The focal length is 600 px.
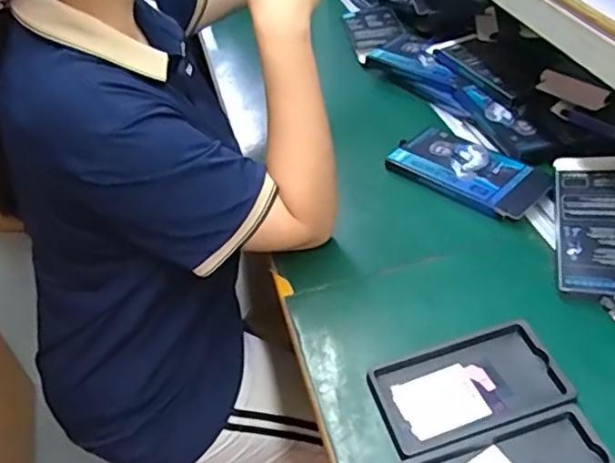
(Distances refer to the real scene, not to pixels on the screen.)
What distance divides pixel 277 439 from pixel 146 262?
1.060 ft

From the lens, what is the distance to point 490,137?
791 mm

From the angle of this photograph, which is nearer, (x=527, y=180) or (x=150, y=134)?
(x=150, y=134)

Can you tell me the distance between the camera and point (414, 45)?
0.94 metres

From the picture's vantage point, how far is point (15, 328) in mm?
1767

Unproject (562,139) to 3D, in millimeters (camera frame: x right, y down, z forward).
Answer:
(324, -116, 767)

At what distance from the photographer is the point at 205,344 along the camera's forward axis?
0.82 meters

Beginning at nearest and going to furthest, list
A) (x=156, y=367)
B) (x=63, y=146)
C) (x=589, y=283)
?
(x=63, y=146) < (x=589, y=283) < (x=156, y=367)

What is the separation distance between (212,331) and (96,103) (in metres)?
0.39

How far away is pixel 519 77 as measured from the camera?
814mm

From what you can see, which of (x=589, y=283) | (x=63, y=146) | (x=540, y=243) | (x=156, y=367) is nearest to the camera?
(x=63, y=146)

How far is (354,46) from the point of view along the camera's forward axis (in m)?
1.03

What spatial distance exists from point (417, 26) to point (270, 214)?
59.0cm

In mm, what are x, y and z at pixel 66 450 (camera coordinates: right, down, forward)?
(-525, 478, 1319)

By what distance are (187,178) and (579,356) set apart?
1.317 feet

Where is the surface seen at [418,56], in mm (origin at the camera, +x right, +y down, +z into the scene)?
(170, -267, 920)

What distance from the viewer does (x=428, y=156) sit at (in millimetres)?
774

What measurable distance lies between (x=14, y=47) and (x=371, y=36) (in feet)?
2.04

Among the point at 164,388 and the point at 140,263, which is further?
the point at 164,388

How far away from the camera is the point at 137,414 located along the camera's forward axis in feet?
2.57

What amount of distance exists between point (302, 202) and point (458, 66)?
0.38m

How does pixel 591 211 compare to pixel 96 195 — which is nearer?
pixel 96 195

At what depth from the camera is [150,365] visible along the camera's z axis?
764 mm
